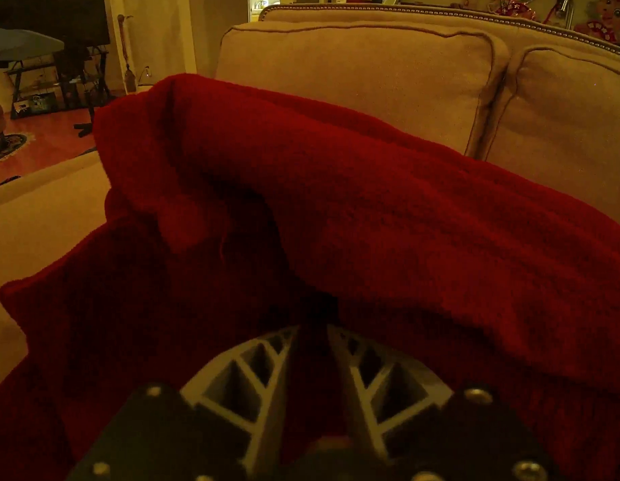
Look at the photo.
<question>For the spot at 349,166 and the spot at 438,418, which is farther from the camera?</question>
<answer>The spot at 349,166</answer>
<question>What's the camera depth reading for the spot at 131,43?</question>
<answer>~3099 millimeters</answer>
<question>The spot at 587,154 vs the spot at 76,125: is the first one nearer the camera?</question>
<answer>Yes</answer>
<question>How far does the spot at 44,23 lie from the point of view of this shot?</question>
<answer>~2960 millimeters</answer>
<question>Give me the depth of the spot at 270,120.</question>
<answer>~126 millimeters</answer>
